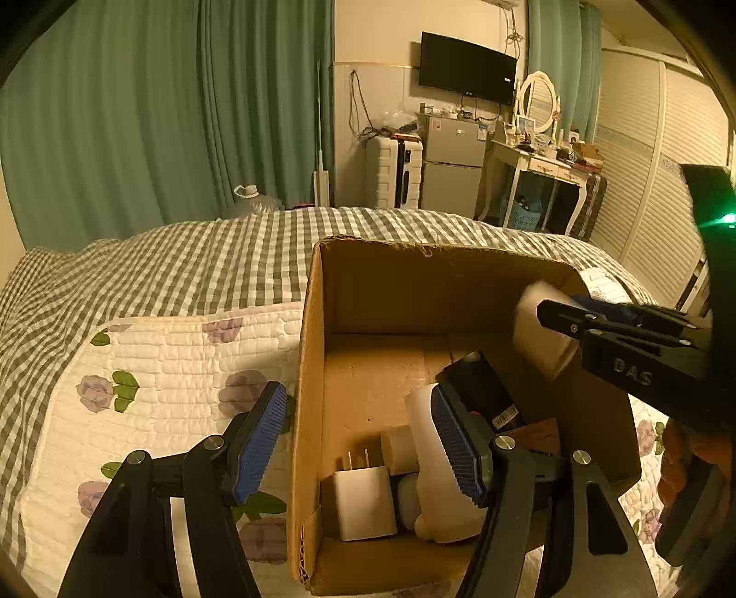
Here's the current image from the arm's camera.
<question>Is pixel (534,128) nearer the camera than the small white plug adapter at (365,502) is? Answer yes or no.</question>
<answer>No.</answer>
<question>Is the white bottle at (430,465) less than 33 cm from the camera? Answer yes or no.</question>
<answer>Yes.</answer>
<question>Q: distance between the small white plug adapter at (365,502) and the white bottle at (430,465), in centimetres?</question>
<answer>approx 5.8 cm</answer>
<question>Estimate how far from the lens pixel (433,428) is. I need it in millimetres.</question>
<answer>Its depth is about 154 mm.</answer>
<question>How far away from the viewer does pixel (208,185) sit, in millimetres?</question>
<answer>It's 1667 mm away.</answer>
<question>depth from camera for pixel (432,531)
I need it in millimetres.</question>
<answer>123 mm.</answer>
